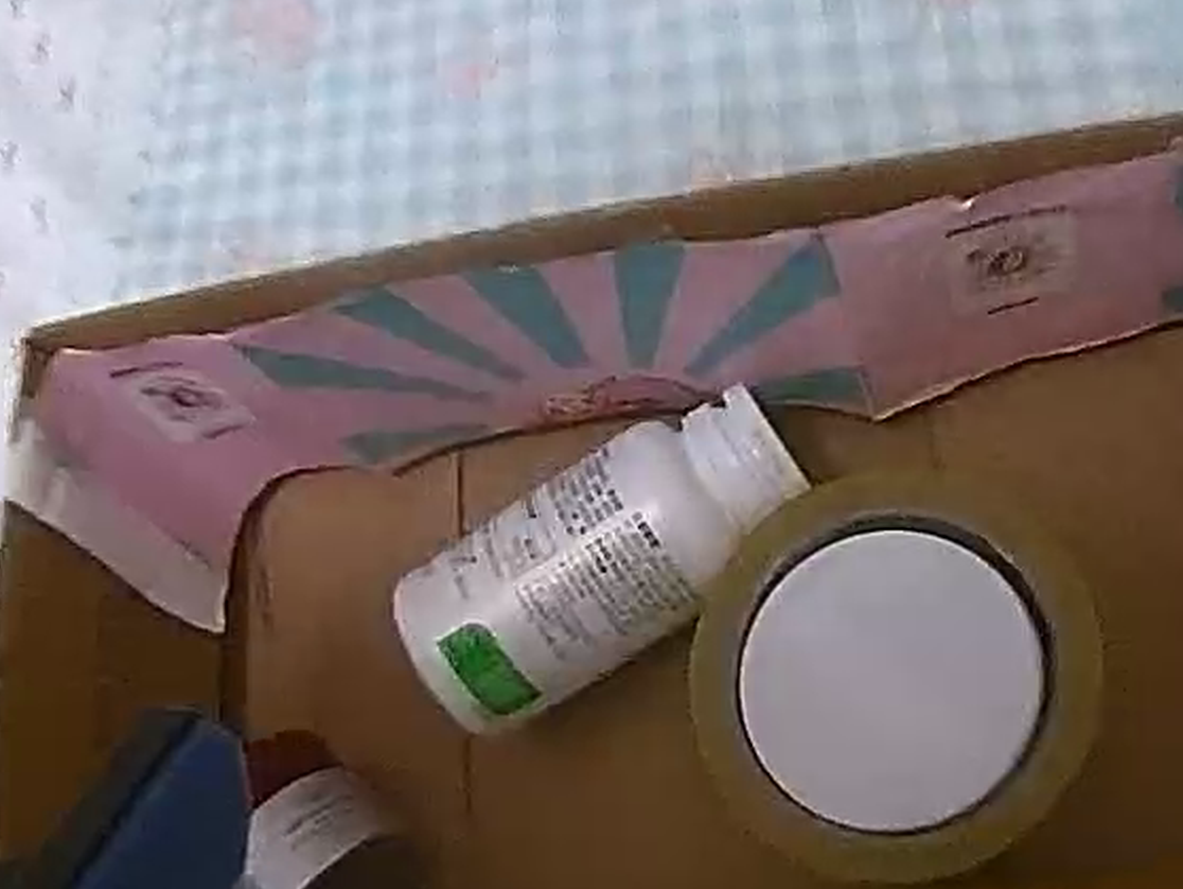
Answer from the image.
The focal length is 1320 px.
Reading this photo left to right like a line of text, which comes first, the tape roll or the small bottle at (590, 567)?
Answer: the small bottle
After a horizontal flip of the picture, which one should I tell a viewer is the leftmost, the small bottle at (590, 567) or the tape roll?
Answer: the tape roll
